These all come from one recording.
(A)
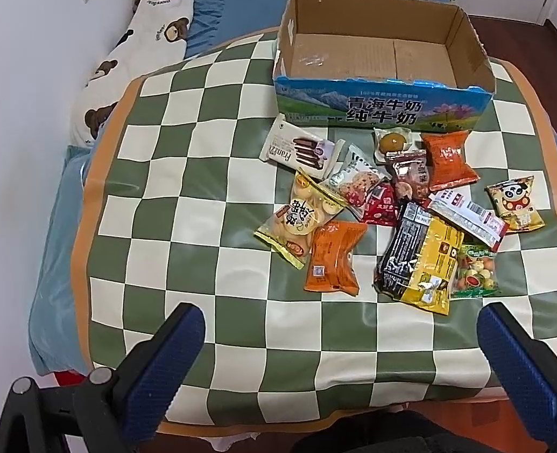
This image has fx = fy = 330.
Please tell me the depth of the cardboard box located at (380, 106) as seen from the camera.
404 millimeters
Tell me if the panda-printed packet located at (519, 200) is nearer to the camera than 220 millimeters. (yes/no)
no
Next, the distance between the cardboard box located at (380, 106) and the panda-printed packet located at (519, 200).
250 millimeters
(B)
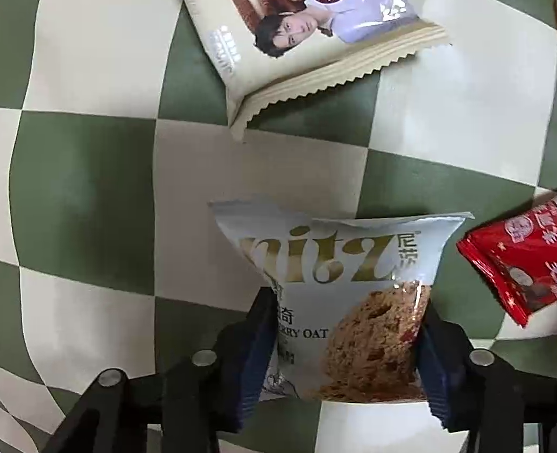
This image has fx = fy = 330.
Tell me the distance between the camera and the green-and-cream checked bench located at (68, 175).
121 millimeters
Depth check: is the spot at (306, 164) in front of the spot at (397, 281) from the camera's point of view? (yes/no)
no
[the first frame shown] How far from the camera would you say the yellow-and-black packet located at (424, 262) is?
399 millimeters
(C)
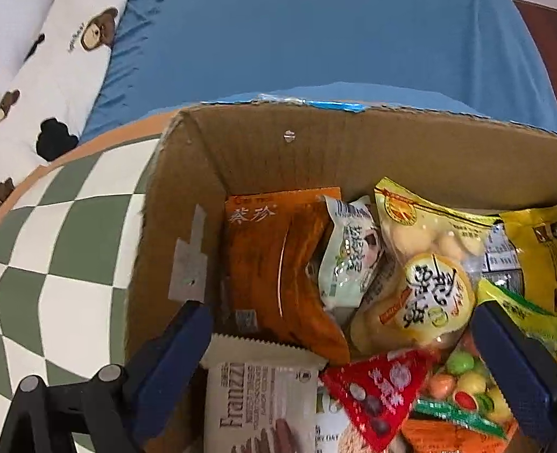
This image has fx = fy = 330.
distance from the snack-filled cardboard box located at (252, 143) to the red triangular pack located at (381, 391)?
135 millimeters
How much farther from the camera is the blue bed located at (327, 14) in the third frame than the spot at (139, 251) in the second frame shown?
528 millimeters
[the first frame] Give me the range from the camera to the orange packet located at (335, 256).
423 millimeters
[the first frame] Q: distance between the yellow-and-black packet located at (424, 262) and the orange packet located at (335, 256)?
117 millimeters
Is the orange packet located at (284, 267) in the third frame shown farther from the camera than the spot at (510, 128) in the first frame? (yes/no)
no
